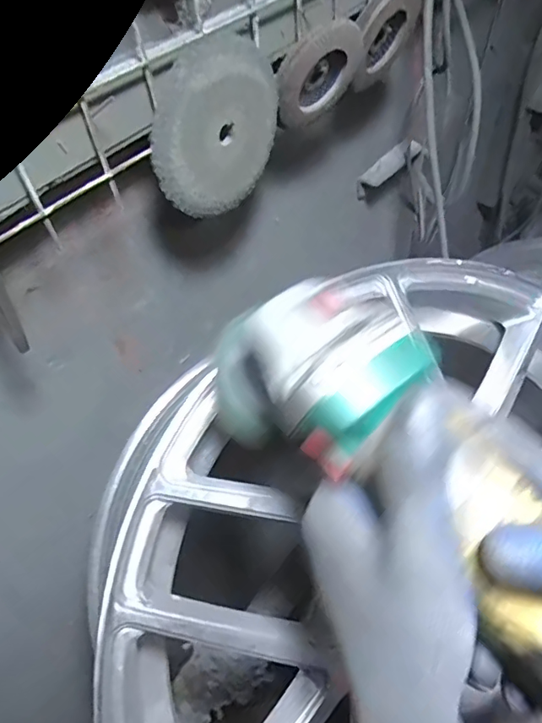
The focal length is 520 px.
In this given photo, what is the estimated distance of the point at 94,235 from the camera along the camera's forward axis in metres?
0.42

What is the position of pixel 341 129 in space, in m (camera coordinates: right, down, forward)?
(0.085, -0.280, 0.623)

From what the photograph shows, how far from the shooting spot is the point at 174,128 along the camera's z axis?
36.5cm

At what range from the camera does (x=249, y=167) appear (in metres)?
0.44

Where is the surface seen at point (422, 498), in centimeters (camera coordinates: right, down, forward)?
(6.0, 5.5, 20.6)

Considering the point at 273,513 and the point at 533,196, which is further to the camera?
the point at 533,196

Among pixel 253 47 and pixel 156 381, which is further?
pixel 156 381

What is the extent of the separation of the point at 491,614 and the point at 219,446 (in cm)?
19.8

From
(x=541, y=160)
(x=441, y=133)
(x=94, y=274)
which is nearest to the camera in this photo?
(x=94, y=274)

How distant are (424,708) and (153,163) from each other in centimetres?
35.8

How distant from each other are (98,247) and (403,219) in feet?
1.76

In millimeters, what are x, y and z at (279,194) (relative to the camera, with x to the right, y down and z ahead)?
(9, -191, 593)

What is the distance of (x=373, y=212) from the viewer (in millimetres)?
767

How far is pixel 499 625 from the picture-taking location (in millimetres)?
212

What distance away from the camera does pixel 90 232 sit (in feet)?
1.37

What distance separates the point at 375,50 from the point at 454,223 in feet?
2.83

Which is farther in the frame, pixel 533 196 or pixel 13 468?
pixel 533 196

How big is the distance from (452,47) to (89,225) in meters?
0.49

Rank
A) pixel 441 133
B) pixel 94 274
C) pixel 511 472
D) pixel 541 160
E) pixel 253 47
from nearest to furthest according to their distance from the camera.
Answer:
1. pixel 511 472
2. pixel 253 47
3. pixel 94 274
4. pixel 441 133
5. pixel 541 160

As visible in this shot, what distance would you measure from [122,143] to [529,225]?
132.3 centimetres

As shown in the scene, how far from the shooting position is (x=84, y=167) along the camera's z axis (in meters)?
0.34

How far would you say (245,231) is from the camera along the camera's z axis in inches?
22.36

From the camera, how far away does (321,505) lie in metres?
0.25
